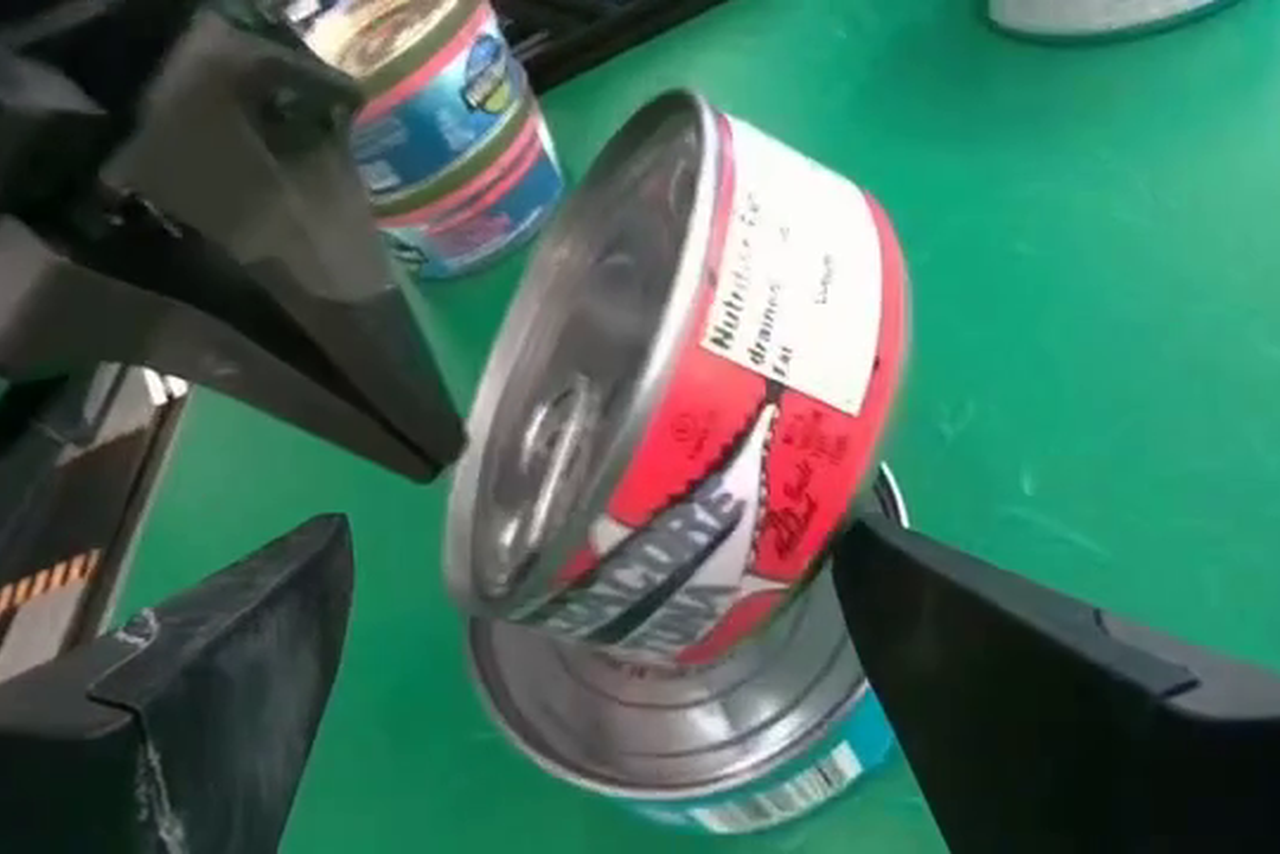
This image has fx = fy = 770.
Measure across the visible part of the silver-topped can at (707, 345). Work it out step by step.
True size ≈ 7.2 cm
Opposite edges: (592, 643), (785, 148)
Size in pixels = √((785 - 592)² + (643 - 148)²) = 531 px
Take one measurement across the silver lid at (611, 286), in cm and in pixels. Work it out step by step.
True size ≈ 8.0 cm
Opposite edges: (481, 613), (688, 93)
Size in pixels = √((688 - 481)² + (613 - 93)²) = 560 px
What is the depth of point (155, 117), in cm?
11.5
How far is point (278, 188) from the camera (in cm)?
12.6
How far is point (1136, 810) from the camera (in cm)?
6.1
